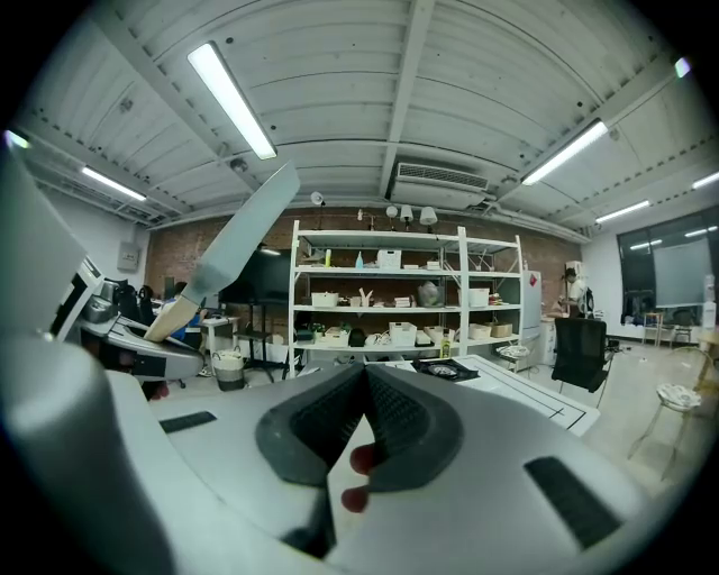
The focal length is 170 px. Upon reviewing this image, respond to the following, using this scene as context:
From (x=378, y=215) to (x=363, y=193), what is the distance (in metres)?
0.584

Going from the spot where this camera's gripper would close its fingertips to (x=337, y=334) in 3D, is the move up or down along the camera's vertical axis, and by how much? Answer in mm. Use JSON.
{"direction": "down", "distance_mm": 507}

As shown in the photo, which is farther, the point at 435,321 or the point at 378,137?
the point at 435,321

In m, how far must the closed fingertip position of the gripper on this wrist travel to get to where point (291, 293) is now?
1.883

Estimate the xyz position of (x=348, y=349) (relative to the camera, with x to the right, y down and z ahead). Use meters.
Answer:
(-0.159, 0.716, 1.727)

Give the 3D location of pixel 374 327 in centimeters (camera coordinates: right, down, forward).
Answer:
(15.9, 65.1, 241.3)

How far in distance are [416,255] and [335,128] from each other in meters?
1.985

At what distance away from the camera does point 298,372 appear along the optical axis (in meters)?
2.217

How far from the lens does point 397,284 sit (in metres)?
2.474

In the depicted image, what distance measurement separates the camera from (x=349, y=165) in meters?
2.084

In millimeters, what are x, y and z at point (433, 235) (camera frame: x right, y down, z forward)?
(809, -556, 1856)

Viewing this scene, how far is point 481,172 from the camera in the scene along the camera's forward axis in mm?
1895

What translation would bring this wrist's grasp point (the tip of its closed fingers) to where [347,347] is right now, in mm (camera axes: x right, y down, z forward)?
(-165, 641, 1629)

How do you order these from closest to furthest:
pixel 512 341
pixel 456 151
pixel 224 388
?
pixel 224 388
pixel 456 151
pixel 512 341

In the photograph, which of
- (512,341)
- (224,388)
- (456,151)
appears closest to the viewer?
(224,388)

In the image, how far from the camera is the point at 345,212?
2.562 m

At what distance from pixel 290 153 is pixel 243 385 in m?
3.007

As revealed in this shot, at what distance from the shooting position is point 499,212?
2.290 m

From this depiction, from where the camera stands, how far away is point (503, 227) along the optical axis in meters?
2.583

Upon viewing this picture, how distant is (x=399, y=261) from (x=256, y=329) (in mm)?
2338

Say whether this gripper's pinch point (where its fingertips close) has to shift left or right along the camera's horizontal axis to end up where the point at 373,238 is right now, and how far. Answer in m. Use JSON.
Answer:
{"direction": "right", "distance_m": 0.126}

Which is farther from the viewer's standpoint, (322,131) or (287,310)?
(287,310)

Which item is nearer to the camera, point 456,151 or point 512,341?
point 456,151

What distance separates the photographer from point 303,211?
2.558 meters

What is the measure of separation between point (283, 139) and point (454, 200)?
246.1 cm

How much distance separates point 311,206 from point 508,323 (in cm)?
343.0

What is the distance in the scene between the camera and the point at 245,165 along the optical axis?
1.447 meters
